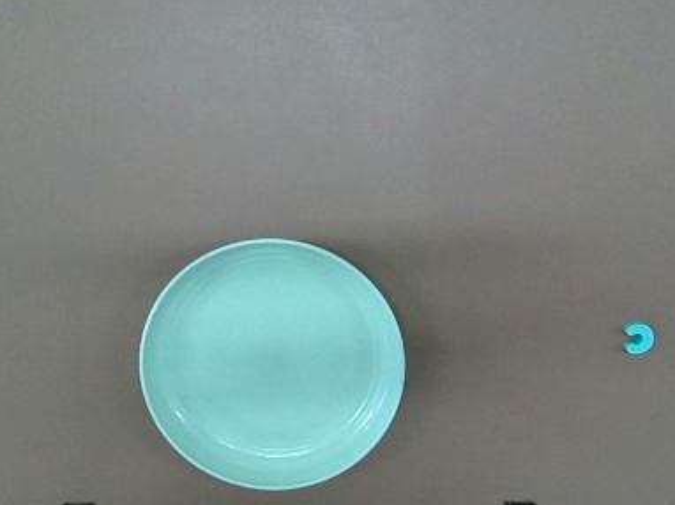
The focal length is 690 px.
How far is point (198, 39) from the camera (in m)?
0.491
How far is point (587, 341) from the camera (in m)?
0.539
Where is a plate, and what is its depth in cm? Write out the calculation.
Location: (271, 352)
Edge pixels: (140, 364), (403, 364)
Size in pixels = 403 - 140 = 263 px
Physical size ≈ 19.7 cm
Depth = focal length · physical size / size in pixels = 690 · 19.7 / 263 = 51.7 cm
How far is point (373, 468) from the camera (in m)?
0.556
